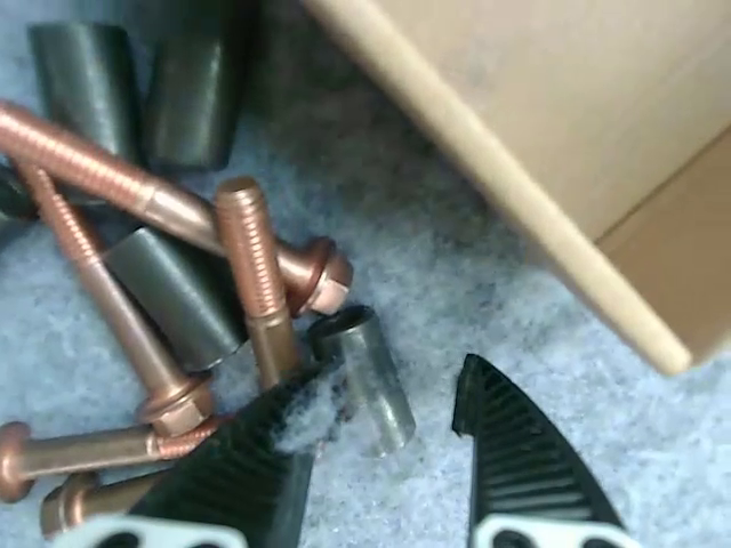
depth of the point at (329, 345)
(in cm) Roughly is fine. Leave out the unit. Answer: 12
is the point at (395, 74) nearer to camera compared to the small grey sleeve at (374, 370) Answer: yes
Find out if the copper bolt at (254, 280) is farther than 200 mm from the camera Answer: no
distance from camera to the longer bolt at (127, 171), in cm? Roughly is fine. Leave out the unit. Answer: 10
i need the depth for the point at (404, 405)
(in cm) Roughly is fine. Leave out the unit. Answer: 13
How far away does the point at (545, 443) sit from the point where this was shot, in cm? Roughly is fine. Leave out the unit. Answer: 9
